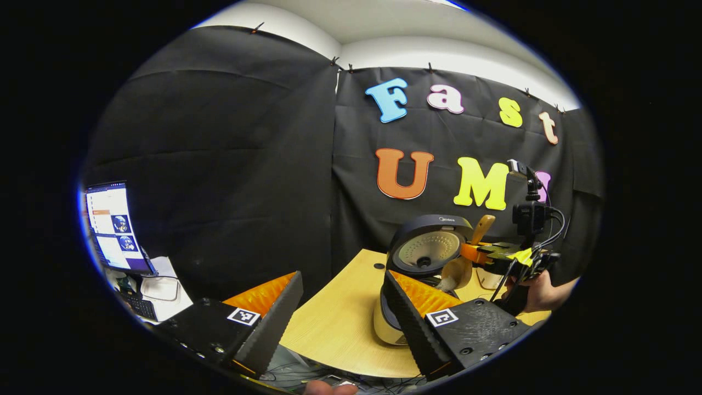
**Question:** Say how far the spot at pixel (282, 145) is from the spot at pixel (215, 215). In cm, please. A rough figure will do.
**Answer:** The real-world distance between the spot at pixel (282, 145) and the spot at pixel (215, 215) is approximately 46 centimetres.

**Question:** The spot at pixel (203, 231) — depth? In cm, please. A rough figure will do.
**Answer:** The camera sees the spot at pixel (203, 231) at a depth of 50 centimetres.

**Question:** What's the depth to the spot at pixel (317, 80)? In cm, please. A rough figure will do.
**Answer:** The spot at pixel (317, 80) lies at roughly 75 centimetres from the camera.

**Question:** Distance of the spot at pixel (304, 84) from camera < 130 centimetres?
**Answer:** yes

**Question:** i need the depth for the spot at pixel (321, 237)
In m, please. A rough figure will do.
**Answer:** From the lens, the spot at pixel (321, 237) is about 1.02 metres away.

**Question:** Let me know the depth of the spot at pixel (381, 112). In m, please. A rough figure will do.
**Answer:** In camera coordinates, the spot at pixel (381, 112) has a depth of 0.89 metres.

